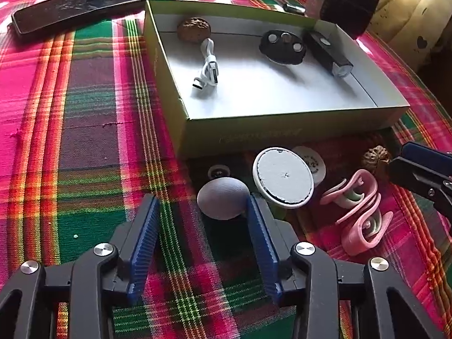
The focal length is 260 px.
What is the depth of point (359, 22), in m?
0.32
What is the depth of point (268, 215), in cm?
9.9
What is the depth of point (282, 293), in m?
0.06
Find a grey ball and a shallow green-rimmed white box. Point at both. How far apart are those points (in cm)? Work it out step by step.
Grey ball: at (222, 198), depth ~ 11.9 cm
Shallow green-rimmed white box: at (261, 104), depth ~ 19.6 cm
Difference in the image plane ~ 6.5 cm
Depth difference = 19.6 - 11.9 = 7.7 cm
Straight-line distance = sqrt(difference in the image plane**2 + depth difference**2) = sqrt(6.5**2 + 7.7**2) = 10.1 cm
